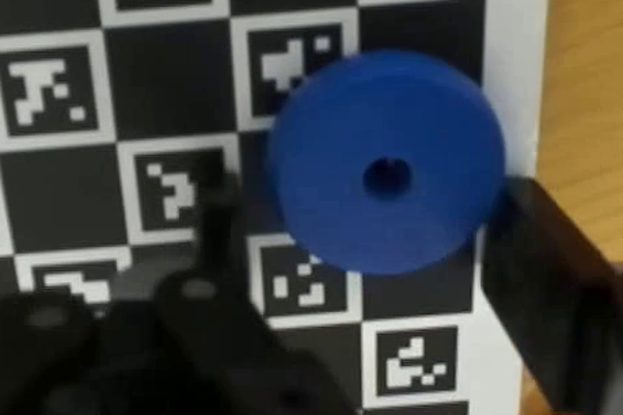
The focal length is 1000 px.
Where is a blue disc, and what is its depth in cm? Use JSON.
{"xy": [383, 149], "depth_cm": 15.4}
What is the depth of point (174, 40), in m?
0.157
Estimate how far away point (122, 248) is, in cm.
17.2
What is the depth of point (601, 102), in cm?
18.1
